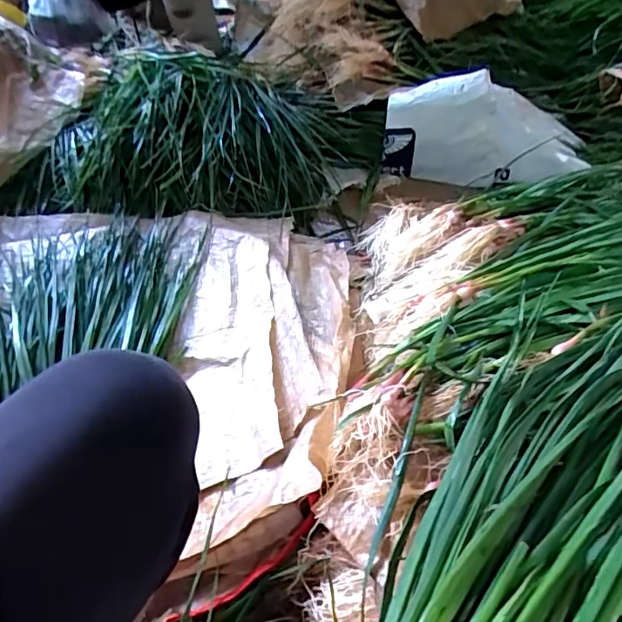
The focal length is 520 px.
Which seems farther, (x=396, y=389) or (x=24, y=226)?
(x=24, y=226)

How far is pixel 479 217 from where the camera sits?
0.81 meters

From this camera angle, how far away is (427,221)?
31.16 inches

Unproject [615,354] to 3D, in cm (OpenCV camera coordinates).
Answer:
(29.5, 4.2, 50.8)

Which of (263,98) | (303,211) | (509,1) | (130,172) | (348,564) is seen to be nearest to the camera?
(348,564)

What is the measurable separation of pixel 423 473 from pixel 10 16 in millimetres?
1351

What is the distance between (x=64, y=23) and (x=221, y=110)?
54.0 centimetres

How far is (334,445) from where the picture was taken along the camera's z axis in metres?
0.52

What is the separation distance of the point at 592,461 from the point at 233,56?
1.45 m

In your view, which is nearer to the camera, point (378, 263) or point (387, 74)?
point (378, 263)

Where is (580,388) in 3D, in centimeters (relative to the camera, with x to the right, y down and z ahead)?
(25.1, 7.2, 48.8)

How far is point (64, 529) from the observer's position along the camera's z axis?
11.98 inches

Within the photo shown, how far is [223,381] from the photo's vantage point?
72.3 cm

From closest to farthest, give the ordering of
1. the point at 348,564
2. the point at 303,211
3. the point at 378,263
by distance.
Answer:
the point at 348,564 < the point at 378,263 < the point at 303,211

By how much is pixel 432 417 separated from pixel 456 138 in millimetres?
888

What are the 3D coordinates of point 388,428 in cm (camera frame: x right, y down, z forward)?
(7.4, 11.2, 49.9)

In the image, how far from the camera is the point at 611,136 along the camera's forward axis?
1249 millimetres

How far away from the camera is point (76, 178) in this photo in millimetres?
1000

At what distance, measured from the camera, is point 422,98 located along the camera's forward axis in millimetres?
1154

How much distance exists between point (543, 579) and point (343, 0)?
151.2 centimetres

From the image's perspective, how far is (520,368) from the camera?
0.51 metres

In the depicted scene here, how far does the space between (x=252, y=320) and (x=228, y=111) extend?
1.562 ft

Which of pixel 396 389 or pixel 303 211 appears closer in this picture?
pixel 396 389
